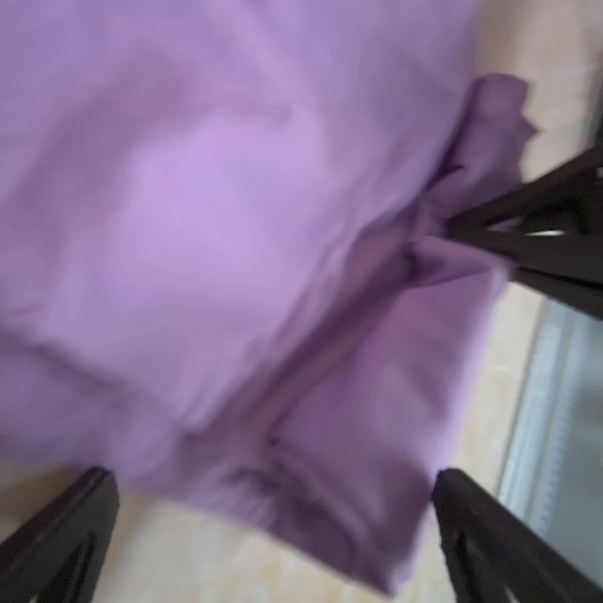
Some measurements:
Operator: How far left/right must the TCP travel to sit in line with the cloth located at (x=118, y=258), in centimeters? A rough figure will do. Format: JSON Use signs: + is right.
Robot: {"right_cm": -4}
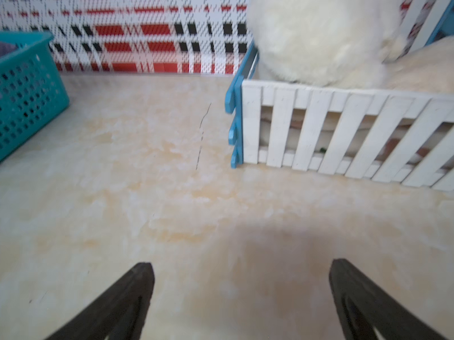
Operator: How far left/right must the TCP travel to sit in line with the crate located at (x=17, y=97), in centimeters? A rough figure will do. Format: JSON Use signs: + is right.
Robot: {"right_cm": -34}
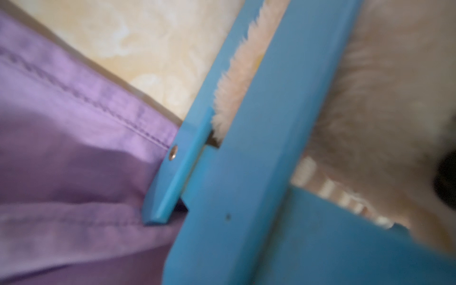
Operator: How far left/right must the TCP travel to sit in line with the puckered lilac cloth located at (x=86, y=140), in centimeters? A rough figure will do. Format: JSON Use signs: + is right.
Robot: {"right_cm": -5}
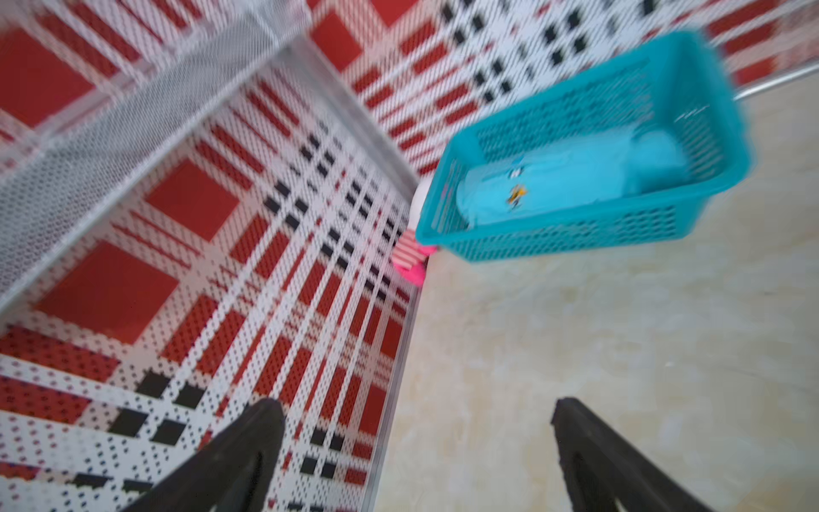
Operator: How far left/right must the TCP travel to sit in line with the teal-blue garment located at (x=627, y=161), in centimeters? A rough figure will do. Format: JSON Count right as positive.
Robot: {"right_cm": 24}
